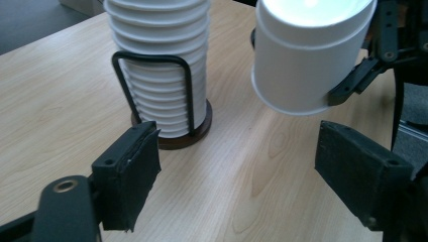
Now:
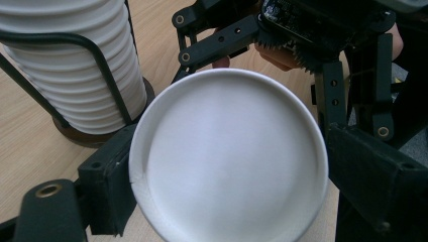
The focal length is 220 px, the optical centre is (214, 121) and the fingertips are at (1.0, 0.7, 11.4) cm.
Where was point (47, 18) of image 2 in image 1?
[162, 45]
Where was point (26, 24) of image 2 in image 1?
[146, 48]
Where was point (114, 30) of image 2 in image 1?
[199, 55]
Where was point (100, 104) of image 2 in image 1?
[175, 111]
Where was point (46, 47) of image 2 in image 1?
[153, 65]
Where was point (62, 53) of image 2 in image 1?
[162, 70]
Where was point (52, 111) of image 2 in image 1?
[136, 114]
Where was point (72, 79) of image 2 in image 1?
[161, 89]
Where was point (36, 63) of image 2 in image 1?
[141, 75]
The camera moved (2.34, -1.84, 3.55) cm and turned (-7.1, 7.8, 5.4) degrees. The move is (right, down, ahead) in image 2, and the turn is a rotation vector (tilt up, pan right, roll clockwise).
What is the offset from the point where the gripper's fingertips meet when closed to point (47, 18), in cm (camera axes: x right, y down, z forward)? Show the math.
Match in image 1: (162, 45)
Lens distortion: small
With the camera's turn undone = (162, 45) rotated by (7.1, -7.8, -5.4) degrees = (116, 16)
Shift in x = 116 - 47 = 69 px
Pixels from centre = 116 - 214 = -98 px
Depth = (focal length · move right - pixels from centre · move ahead) / shift = (220 · 2.34 - (-98) · 3.55) / 69 = (514.8 - (-347.9)) / 69 = 862.7 / 69 = 12.5 cm
Right of the camera = (x - centre x) · depth / focal length = (47 - 214) · 12.5 / 220 = -9.5 cm
Down from the camera = (y - centre y) · depth / focal length = (18 - 121) · 12.5 / 220 = -5.9 cm
From the fingertips = (right, down, depth) - fingertips = (-9.5, -5.9, 12.5) - (1.0, 0.7, 11.4) = (-10.5, -6.6, 1.1) cm
Between the fingers? no
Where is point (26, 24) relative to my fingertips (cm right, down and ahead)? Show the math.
Match in image 1: (146, 48)
Lens distortion: small
With the camera's turn undone = (146, 48) rotated by (7.1, -7.8, -5.4) degrees = (98, 20)
Shift in x = 98 - 26 = 72 px
Pixels from centre = 98 - 214 = -116 px
Depth = (focal length · move right - pixels from centre · move ahead) / shift = (220 · 2.34 - (-116) · 3.55) / 72 = (514.8 - (-411.8)) / 72 = 926.6 / 72 = 12.9 cm
Right of the camera = (x - centre x) · depth / focal length = (26 - 214) · 12.9 / 220 = -11.0 cm
Down from the camera = (y - centre y) · depth / focal length = (24 - 121) · 12.9 / 220 = -5.7 cm
From the fingertips = (right, down, depth) - fingertips = (-11.0, -5.7, 12.9) - (1.0, 0.7, 11.4) = (-12.0, -6.4, 1.5) cm
Between the fingers? no
